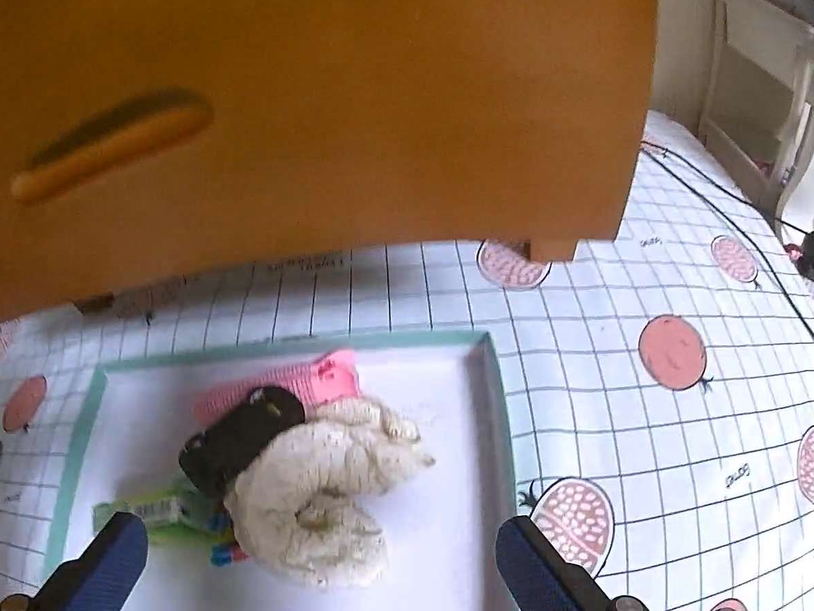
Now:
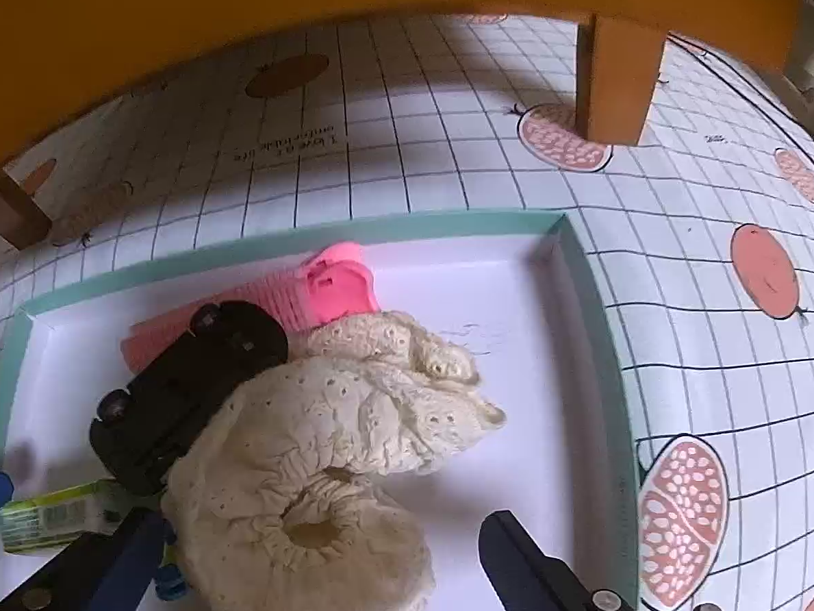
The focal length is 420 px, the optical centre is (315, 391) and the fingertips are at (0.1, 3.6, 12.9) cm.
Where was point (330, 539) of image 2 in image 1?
[324, 528]
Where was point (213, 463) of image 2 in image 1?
[259, 478]
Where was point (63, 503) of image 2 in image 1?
[152, 502]
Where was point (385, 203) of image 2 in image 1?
[373, 318]
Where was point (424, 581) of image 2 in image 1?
[382, 561]
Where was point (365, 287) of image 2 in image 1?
[354, 381]
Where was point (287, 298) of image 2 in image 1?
[305, 384]
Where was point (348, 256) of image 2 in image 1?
[345, 360]
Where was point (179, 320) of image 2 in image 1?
[231, 393]
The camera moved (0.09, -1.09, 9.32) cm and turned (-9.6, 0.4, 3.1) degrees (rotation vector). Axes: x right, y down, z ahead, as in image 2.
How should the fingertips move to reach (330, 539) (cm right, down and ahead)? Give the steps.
In image 1: (324, 528)
Lens distortion: small
Corrected for the turn = (324, 528) rotated by (9.6, -0.4, -3.1) degrees = (326, 453)
Parallax in y = 453 - 539 = -86 px
Pixels from centre = 453 - 391 = 62 px
Depth = (focal length * move down - pixels from centre * move ahead) / parallax = (420 * (-1.09) - 62 * 9.32) / (-86) = (-457.8 - 577.84) / (-86) = -1035.64 / (-86) = 12.0 cm
Right of the camera ~ 0.4 cm
Down from the camera ~ 4.5 cm
Offset = (right, down, depth) - fingertips = (0.4, 4.5, 12.0) - (0.1, 3.6, 12.9) = (0.3, 0.9, -0.9) cm
Between the fingers? yes
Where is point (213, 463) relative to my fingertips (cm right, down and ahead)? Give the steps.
In image 1: (259, 478)
Lens distortion: small
Corrected for the turn = (259, 478) rotated by (9.6, -0.4, -3.1) degrees = (260, 409)
Parallax in y = 409 - 463 = -54 px
Pixels from centre = 409 - 391 = 18 px
Depth = (focal length * move down - pixels from centre * move ahead) / parallax = (420 * (-1.09) - 18 * 9.32) / (-54) = (-457.8 - 167.76) / (-54) = -625.56 / (-54) = 11.6 cm
Right of the camera = (x - centre x) * depth / focal length = (213 - 315) * 11.6 / 420 = -2.8 cm
Down from the camera = (y - centre y) * depth / focal length = (463 - 391) * 11.6 / 420 = 2.0 cm
Offset = (right, down, depth) - fingertips = (-2.8, 2.0, 11.6) - (0.1, 3.6, 12.9) = (-2.9, -1.6, -1.3) cm
Between the fingers? no
